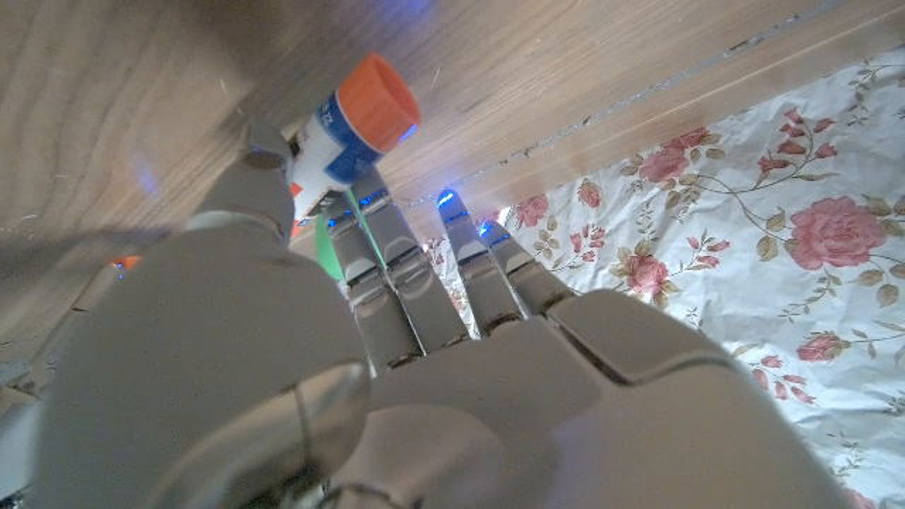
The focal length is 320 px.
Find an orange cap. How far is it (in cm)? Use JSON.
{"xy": [375, 98], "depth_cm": 9.9}
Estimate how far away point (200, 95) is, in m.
0.13
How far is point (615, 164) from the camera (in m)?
0.51
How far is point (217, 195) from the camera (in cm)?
8.0
